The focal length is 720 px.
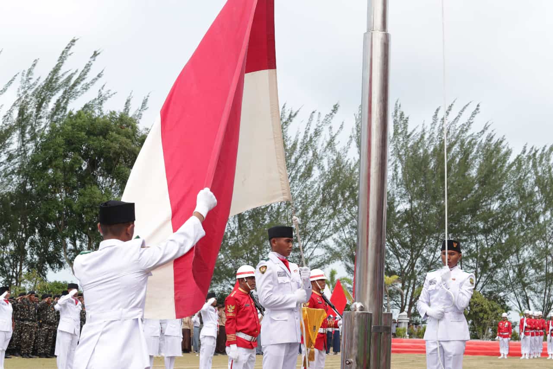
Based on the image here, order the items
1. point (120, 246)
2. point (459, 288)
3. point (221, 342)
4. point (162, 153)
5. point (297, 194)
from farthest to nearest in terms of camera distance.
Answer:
1. point (297, 194)
2. point (221, 342)
3. point (459, 288)
4. point (162, 153)
5. point (120, 246)

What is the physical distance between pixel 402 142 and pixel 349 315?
43195 millimetres

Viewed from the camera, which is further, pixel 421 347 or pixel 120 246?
pixel 421 347

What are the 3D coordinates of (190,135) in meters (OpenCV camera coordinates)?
(-0.62, -0.35, 5.16)

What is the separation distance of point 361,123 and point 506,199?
44.2m

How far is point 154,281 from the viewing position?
453 cm

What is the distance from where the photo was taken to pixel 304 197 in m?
42.7

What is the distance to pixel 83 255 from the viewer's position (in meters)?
4.28

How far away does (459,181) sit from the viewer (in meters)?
44.8

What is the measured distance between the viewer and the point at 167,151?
17.0 ft

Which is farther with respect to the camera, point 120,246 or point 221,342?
point 221,342

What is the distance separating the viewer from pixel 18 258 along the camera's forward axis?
3222 centimetres

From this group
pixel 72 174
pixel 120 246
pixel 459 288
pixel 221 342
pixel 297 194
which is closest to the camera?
pixel 120 246

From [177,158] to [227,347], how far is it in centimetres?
506

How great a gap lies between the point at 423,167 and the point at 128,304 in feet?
139

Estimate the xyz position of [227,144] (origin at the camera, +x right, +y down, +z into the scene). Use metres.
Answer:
(-0.33, -0.27, 4.82)

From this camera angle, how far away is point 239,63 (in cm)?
505

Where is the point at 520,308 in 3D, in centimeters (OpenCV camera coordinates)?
(1555, 788, 4597)

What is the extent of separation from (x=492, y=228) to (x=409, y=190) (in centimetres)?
577

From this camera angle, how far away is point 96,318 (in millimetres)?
4105

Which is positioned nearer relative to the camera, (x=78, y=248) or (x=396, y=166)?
(x=78, y=248)

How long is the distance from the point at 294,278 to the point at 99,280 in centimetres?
380

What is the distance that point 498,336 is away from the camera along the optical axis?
26.9 metres
